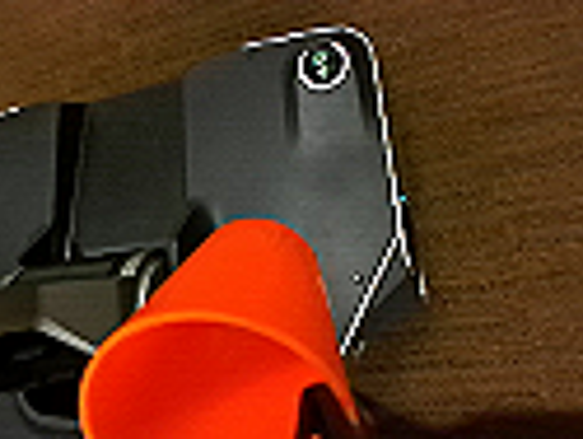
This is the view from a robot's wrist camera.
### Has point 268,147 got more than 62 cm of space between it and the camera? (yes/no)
no

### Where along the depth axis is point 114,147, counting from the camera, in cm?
57.2 cm

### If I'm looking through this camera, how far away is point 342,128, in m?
0.449 m

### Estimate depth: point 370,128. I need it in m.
0.443 m

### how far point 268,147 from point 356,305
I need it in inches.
7.6 in

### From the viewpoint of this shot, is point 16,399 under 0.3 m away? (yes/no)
no

